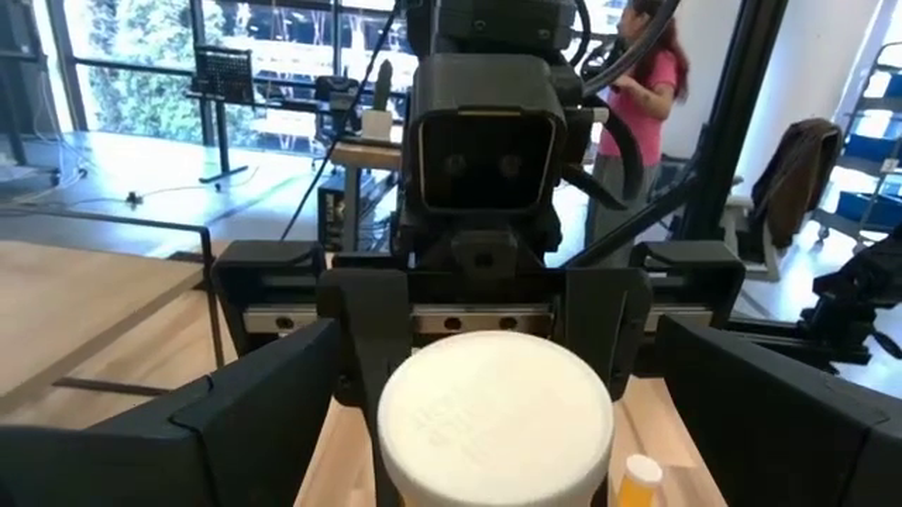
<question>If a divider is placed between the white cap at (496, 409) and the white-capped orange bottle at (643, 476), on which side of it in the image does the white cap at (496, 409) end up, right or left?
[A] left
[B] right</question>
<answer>A</answer>
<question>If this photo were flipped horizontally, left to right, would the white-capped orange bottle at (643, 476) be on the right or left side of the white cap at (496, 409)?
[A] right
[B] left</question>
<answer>B</answer>
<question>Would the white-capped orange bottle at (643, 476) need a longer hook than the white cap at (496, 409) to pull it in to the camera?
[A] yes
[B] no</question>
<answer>A</answer>
